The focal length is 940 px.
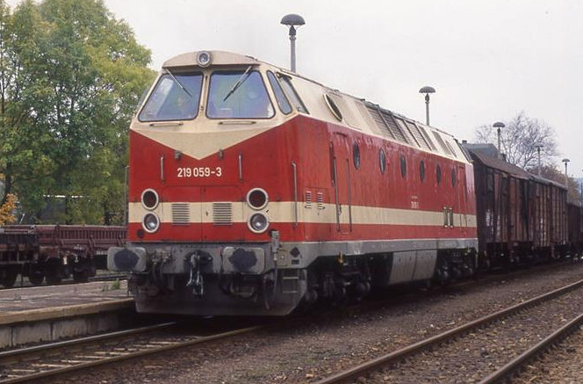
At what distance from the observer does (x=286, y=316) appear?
15.5 meters

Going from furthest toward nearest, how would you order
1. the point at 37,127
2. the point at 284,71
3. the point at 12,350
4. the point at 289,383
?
the point at 37,127
the point at 284,71
the point at 12,350
the point at 289,383

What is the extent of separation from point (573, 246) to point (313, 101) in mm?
35331

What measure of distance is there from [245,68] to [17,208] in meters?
29.5

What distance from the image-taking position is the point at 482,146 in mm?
77546

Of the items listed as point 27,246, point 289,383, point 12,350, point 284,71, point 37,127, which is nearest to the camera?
point 289,383

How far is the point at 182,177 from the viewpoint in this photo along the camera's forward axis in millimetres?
13468

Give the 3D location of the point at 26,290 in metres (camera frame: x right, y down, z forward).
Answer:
(-5.63, 2.09, 19.85)

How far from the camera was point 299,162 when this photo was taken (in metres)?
13.3

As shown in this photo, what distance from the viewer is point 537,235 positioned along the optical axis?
35660 millimetres

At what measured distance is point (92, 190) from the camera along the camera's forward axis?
41.3 m

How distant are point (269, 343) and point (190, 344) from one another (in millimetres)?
1273

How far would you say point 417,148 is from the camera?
1939 centimetres

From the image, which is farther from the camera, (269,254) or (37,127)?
(37,127)

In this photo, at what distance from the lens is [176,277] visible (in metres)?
13.4

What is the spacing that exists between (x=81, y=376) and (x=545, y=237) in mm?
30232

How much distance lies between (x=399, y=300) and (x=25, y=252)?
12.6 meters

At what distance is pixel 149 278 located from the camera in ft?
43.7

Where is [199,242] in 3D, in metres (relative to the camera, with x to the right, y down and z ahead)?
(-1.29, 0.72, 13.18)

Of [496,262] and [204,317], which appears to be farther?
[496,262]

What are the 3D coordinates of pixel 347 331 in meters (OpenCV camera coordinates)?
(0.83, 2.08, 14.09)

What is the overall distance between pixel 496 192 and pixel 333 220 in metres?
15.7
